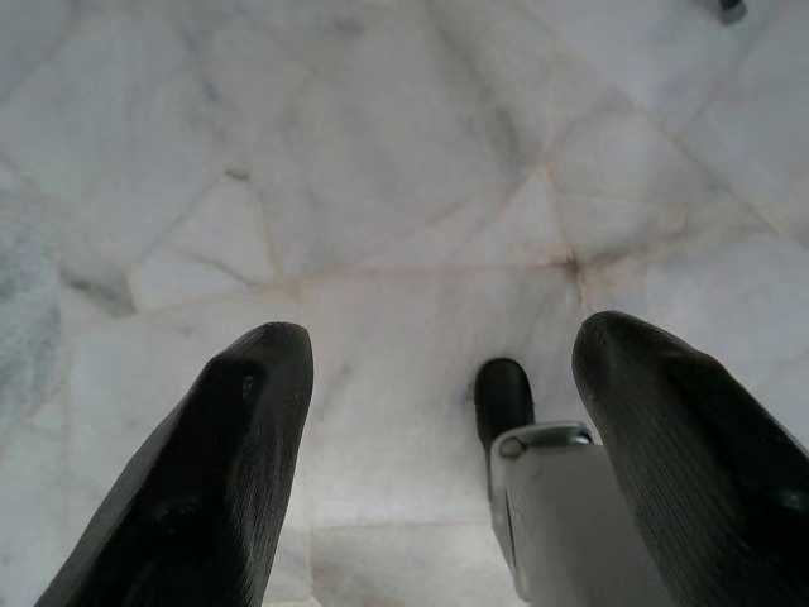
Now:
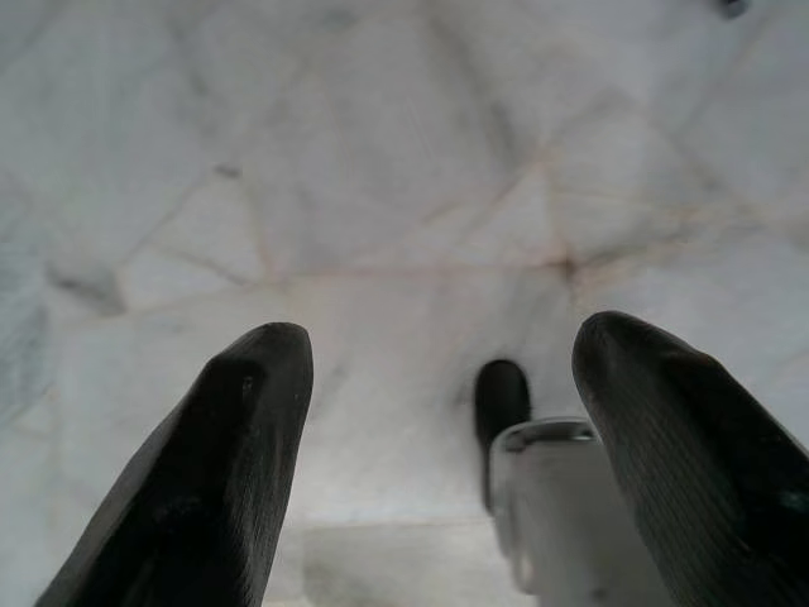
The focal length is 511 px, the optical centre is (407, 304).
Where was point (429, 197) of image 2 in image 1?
[434, 199]
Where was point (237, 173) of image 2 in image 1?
[246, 177]
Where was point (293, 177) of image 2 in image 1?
[301, 180]
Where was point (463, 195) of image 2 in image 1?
[468, 196]
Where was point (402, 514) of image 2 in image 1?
[408, 512]
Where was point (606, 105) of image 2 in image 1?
[608, 108]
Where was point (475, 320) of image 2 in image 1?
[481, 319]
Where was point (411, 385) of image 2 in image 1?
[417, 384]
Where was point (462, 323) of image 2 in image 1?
[467, 322]
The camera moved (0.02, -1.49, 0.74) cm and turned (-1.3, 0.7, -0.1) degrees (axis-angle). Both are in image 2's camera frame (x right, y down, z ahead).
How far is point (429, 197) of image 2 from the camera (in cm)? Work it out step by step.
Same point in image 1: (434, 199)
Lens distortion: small
With the camera's turn undone = (434, 199) rotated by (1.3, -0.7, 0.1) degrees = (428, 187)
Disparity in y = 187 - 197 = -10 px
Pixels from centre = 187 - 304 = -117 px
Depth = (focal length * move down - pixels from centre * move ahead) / disparity = (511 * (-1.49) - (-117) * 0.74) / (-10) = (-761.39 - (-86.58)) / (-10) = -674.81 / (-10) = 67.5 cm
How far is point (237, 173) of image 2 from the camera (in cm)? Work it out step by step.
Same point in image 1: (246, 177)
Lens distortion: small
With the camera's turn undone = (246, 177) rotated by (1.3, -0.7, 0.1) degrees = (238, 164)
Disparity in y = 164 - 173 = -9 px, too small to triangulate
Estimated depth ≈ 69.7 cm
